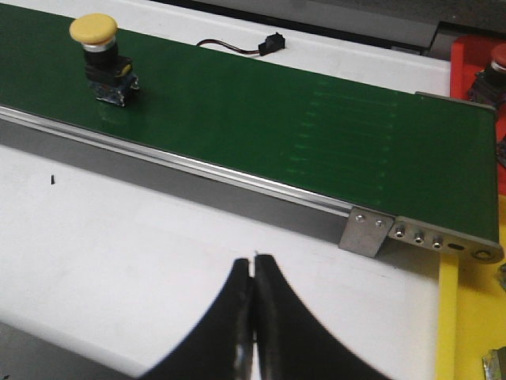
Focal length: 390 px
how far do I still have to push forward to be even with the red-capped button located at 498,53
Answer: 34.0 cm
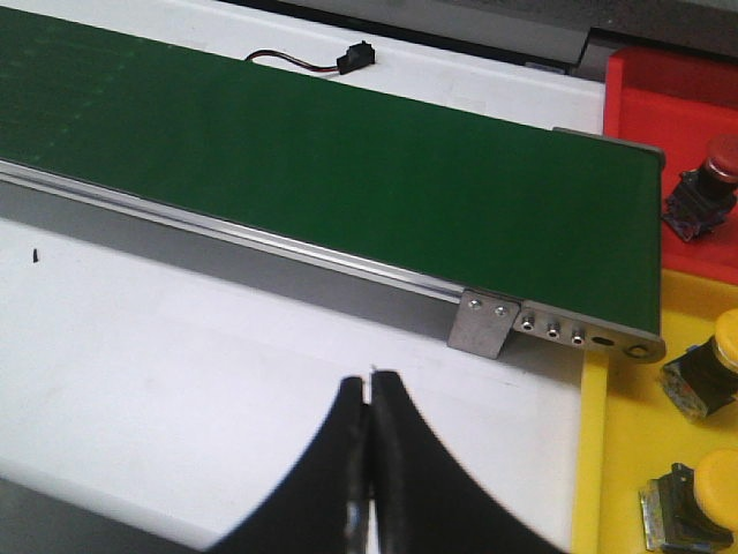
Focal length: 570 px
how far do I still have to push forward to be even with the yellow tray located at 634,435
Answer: 19.5 cm
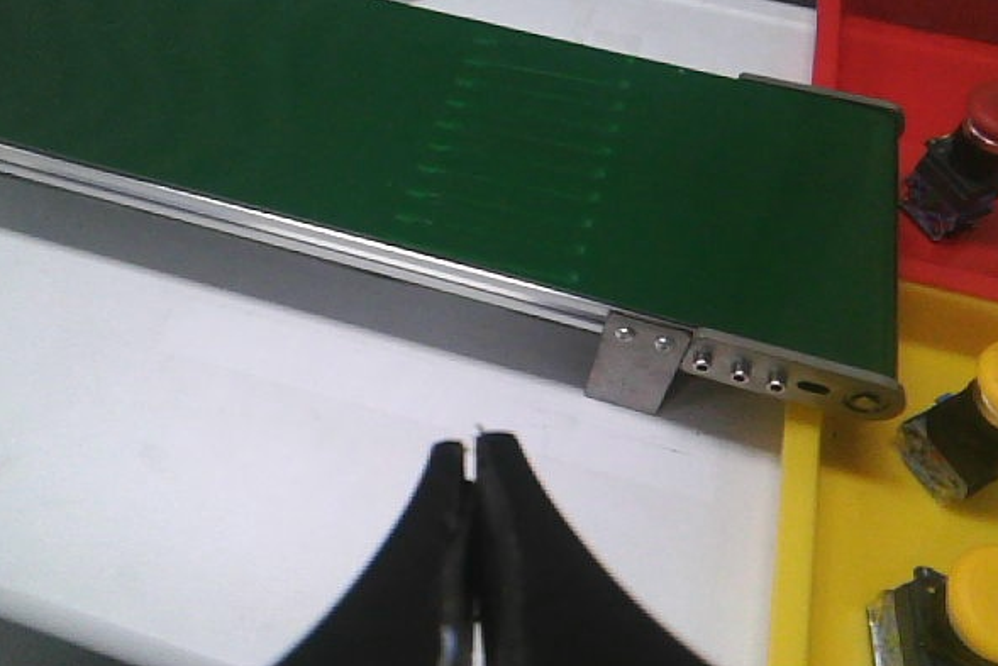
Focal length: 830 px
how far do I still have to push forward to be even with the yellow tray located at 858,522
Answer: 19.7 cm
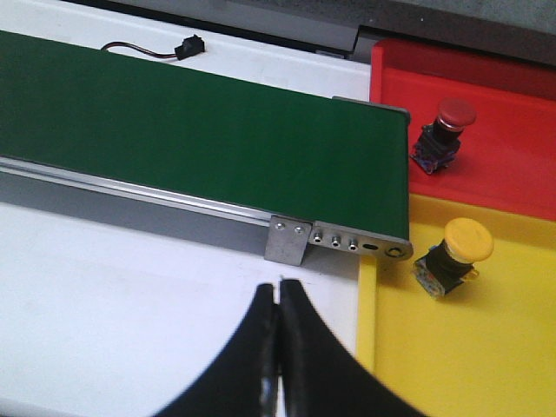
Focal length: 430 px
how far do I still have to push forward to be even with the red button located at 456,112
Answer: 32.1 cm
